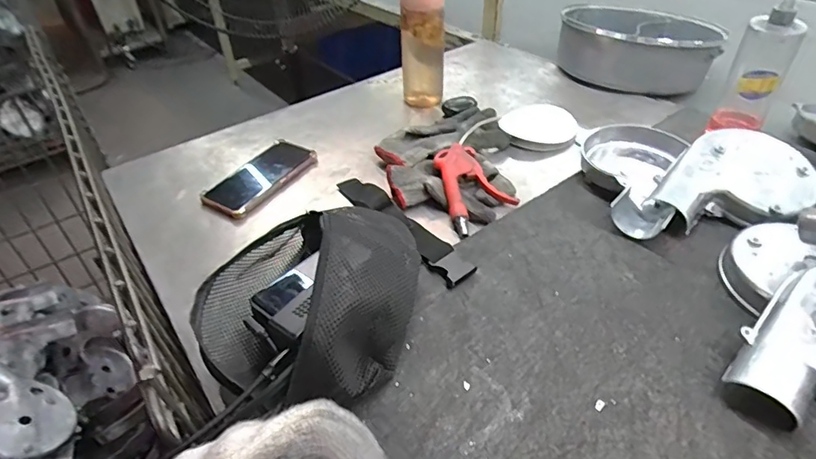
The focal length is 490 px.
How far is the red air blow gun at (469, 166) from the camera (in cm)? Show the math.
Edge pixels: (434, 155), (518, 204)
True size across the line of sight ≈ 12.7 cm
Apparent size = √((518 - 434)² + (204 - 155)²) = 97 px
Depth = focal length × true size / apparent size = 490 × 12.7 / 97 = 64.2 cm
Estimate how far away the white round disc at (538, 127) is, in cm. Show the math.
Edge pixels: (499, 127), (579, 127)
True size across the line of sight ≈ 12.5 cm
Apparent size = 579 - 499 = 80 px
Depth = focal length × true size / apparent size = 490 × 12.5 / 80 = 76.6 cm
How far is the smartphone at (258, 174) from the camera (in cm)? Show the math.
Edge pixels: (216, 209), (306, 147)
True size across the line of sight ≈ 15.6 cm
Apparent size = √((306 - 216)² + (209 - 147)²) = 109 px
Depth = focal length × true size / apparent size = 490 × 15.6 / 109 = 70.1 cm
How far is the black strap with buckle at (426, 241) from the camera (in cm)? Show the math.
Edge pixels: (348, 179), (464, 280)
True size across the line of sight ≈ 19.2 cm
Apparent size = √((464 - 348)² + (280 - 179)²) = 154 px
Depth = focal length × true size / apparent size = 490 × 19.2 / 154 = 61.1 cm
